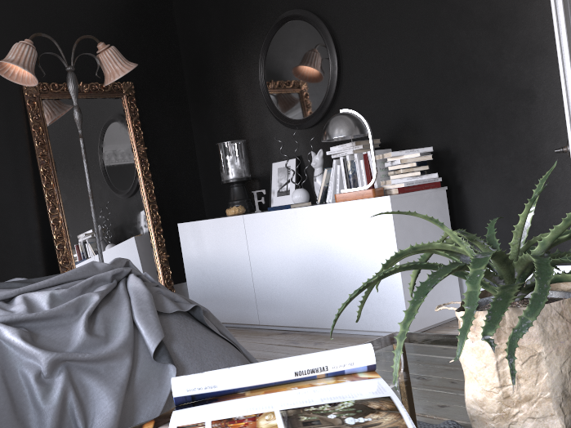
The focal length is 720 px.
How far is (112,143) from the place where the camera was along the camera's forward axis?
634cm

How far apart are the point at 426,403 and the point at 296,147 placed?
472 cm

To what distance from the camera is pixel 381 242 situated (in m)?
4.42

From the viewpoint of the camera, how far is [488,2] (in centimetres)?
440

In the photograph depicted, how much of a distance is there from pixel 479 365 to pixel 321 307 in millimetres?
3917

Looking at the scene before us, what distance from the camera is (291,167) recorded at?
19.4 feet

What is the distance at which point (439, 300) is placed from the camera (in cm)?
455

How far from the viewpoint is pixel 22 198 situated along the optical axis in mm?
5872

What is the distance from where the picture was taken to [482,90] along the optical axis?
4506 mm

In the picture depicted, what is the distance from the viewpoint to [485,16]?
4424 millimetres

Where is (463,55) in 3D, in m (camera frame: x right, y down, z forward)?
(1.13, -1.00, 4.58)

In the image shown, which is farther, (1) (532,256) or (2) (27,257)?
(2) (27,257)

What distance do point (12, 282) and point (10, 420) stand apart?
105 cm

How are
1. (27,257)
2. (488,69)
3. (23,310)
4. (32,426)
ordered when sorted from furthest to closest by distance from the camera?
1. (27,257)
2. (488,69)
3. (23,310)
4. (32,426)

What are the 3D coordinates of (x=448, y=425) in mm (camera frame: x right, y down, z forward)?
(257, 332, 1124)

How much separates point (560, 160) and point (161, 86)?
12.8ft

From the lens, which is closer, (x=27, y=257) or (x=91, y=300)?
(x=91, y=300)

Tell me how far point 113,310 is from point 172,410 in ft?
7.42

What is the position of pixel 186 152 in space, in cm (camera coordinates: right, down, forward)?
(-93, -58, 690)

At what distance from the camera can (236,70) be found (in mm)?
6342

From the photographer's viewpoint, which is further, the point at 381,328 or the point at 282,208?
the point at 282,208

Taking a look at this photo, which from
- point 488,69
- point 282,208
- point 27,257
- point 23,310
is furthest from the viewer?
point 27,257

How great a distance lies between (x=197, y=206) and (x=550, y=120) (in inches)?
144
